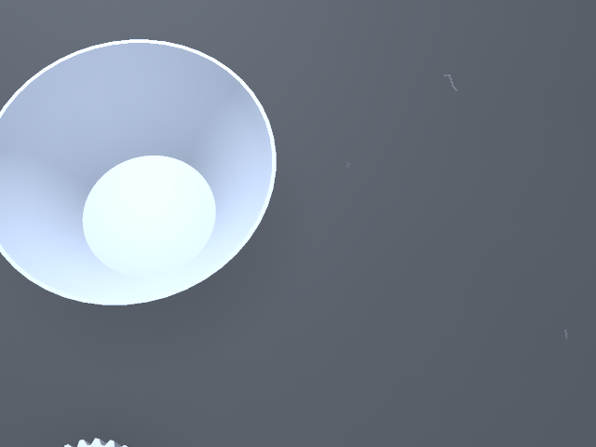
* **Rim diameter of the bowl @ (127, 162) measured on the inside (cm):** 12.3cm
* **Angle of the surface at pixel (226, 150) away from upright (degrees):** 30°
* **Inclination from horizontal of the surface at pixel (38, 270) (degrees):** 66°
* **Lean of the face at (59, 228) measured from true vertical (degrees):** 32°
